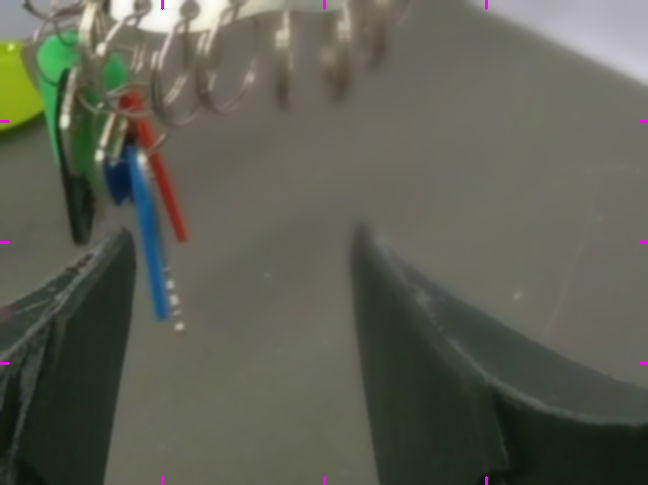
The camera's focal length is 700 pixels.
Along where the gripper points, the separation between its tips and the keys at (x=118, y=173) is 0.023 m.
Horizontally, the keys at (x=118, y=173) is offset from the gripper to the left.
